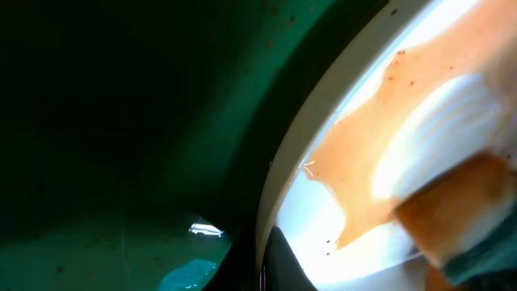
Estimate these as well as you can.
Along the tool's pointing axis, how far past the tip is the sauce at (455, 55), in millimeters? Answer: Approximately 14 millimeters.
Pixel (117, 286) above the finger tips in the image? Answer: No.
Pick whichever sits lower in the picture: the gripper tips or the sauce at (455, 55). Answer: In the picture, the gripper tips appear lower than the sauce at (455, 55).
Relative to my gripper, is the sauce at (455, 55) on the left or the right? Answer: Right, judging by the image.
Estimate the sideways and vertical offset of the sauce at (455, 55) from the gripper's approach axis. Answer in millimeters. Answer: The gripper should go 62 millimeters right and 62 millimeters up.
